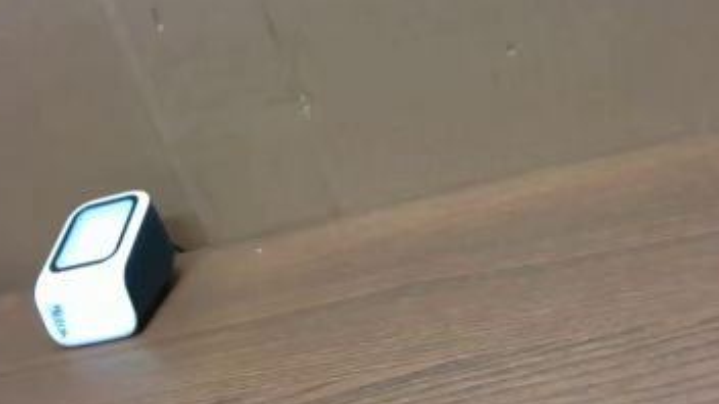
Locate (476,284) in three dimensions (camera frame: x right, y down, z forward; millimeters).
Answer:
(85, 60, 474)

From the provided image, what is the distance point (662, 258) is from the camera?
1.414ft

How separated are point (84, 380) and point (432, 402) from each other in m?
0.301

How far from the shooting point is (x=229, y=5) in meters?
0.592

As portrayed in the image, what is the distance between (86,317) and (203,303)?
0.096 meters

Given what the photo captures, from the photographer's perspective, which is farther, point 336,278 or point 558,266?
point 336,278

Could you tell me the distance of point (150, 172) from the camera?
0.678 metres

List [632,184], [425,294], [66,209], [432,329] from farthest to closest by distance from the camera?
[66,209]
[632,184]
[425,294]
[432,329]

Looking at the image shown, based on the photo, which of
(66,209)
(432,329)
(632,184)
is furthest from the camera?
(66,209)

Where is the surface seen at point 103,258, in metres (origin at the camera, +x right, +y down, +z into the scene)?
(-0.218, 0.048, 0.571)

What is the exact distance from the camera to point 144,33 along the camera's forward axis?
61.5 centimetres

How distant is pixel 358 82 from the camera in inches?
23.81

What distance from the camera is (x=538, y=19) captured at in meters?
0.557

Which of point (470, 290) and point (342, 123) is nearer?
point (470, 290)

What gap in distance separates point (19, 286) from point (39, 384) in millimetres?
263

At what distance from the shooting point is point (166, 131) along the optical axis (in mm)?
656

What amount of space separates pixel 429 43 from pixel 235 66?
0.585ft

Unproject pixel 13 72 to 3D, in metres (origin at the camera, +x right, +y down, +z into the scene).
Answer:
(-0.332, -0.124, 0.652)

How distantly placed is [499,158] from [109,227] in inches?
14.20

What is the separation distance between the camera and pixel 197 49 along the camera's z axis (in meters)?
0.614

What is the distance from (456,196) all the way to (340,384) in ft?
0.849

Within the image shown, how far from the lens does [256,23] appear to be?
1.953 ft

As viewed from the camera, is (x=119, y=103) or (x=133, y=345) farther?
(x=119, y=103)
